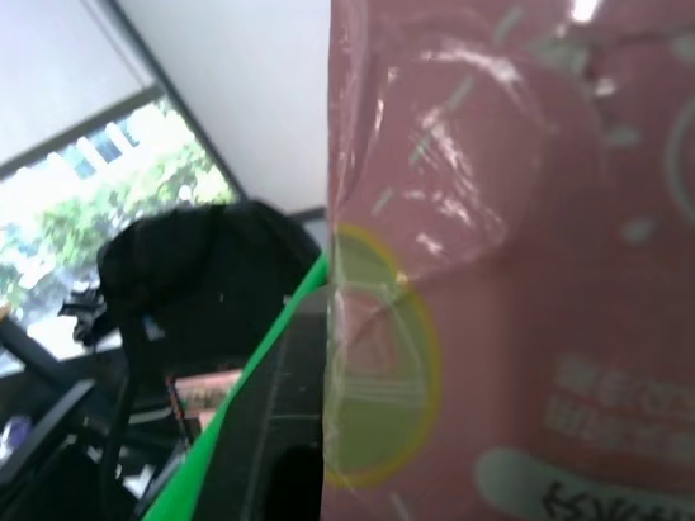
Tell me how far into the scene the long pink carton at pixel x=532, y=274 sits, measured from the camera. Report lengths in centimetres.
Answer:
Looks like 5.4 centimetres.
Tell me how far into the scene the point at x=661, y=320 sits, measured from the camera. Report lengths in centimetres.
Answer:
Looks like 5.2 centimetres.
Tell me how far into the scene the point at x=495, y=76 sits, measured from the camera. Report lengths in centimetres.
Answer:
Looks like 5.3 centimetres.
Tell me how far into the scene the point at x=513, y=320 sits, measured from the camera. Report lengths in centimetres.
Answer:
Looks like 5.5 centimetres.
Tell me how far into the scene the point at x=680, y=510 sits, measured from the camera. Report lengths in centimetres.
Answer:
Looks like 5.6 centimetres.
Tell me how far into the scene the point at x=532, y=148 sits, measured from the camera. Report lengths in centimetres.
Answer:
Looks like 5.2 centimetres.
